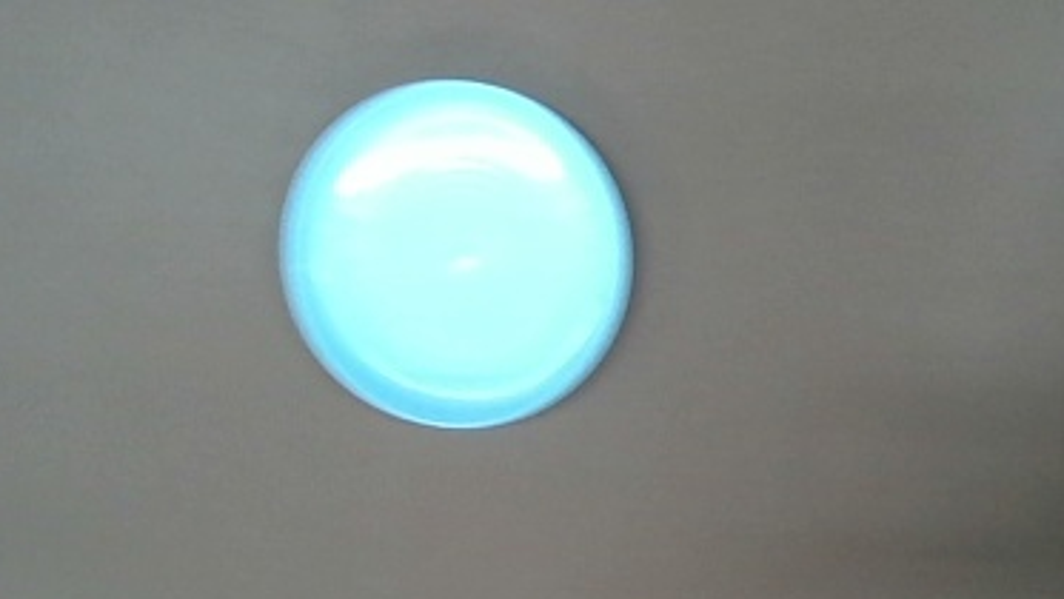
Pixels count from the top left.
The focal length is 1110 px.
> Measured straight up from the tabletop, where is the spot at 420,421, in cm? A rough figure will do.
2 centimetres
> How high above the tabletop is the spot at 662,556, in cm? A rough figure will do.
0 centimetres
